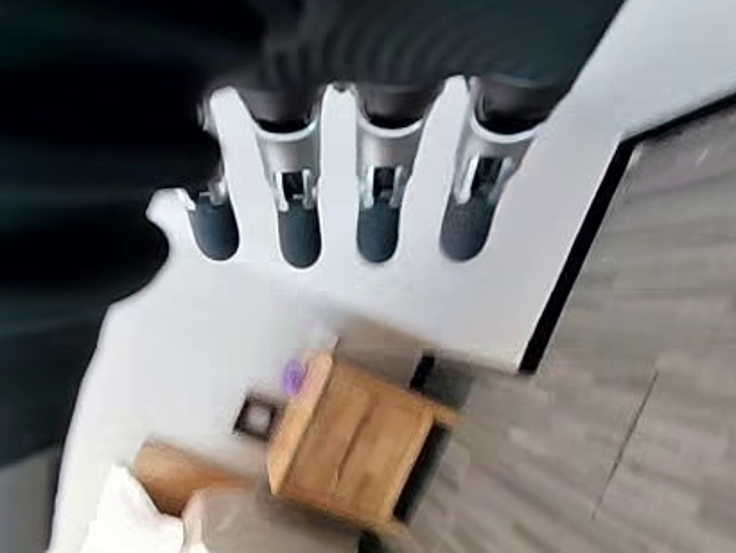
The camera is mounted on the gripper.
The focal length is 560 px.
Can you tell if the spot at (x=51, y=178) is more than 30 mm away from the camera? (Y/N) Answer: Y
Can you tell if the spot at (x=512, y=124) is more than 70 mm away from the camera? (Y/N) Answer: Y
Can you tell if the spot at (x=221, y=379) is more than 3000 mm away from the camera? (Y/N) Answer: N
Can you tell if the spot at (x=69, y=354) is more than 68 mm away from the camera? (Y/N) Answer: Y
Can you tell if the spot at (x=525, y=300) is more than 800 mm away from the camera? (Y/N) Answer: Y
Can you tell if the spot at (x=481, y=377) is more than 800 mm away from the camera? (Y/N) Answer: Y
